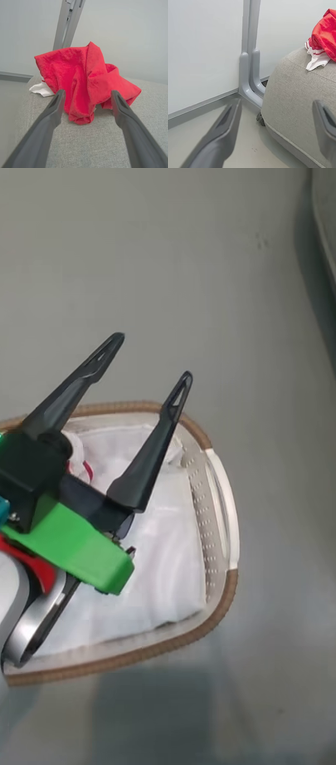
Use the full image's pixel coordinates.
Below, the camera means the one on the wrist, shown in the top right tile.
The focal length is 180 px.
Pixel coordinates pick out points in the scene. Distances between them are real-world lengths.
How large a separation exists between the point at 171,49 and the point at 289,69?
334mm

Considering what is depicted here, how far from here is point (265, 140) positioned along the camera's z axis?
0.636 m

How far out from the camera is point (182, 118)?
69.7 cm

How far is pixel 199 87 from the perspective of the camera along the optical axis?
2.131 ft

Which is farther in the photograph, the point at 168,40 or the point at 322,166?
the point at 168,40

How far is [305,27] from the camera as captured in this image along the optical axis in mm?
923

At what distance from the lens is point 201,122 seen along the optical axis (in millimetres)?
687

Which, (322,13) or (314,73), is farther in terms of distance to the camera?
(322,13)

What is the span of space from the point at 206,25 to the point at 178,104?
10.86 inches

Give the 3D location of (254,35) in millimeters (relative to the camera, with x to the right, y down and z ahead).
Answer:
(14, -193, 718)

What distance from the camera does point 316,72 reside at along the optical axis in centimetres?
41.6

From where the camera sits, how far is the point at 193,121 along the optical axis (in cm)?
68.7

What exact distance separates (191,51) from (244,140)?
34.5 centimetres

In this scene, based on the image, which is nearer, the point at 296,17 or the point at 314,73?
the point at 314,73

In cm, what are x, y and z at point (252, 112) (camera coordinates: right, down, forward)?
(0.2, 12.3, 76.0)

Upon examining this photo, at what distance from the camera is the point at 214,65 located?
2.130 ft

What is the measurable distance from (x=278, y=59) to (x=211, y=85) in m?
0.372

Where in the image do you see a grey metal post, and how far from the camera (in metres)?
[252, 42], 0.725 metres
